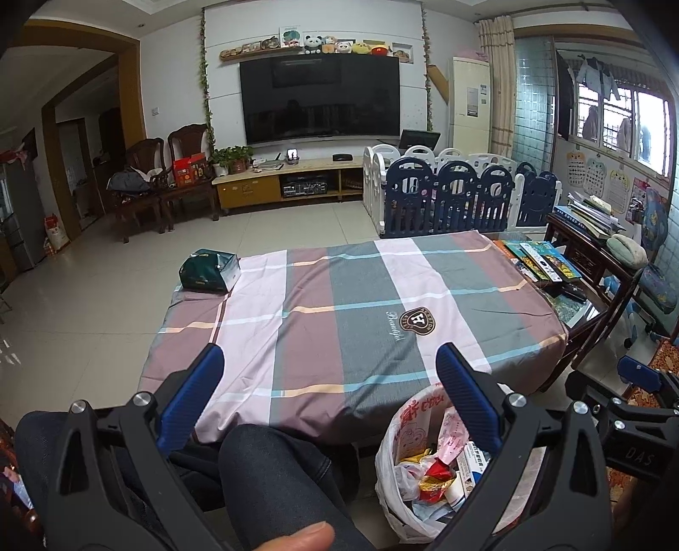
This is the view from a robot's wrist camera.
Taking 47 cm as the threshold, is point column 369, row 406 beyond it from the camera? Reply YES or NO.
NO
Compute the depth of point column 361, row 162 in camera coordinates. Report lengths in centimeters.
241 cm
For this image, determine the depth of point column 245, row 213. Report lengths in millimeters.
2490 mm
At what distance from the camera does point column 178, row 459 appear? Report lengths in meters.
0.28 m
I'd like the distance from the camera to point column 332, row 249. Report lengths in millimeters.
797 mm
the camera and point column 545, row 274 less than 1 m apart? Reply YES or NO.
YES
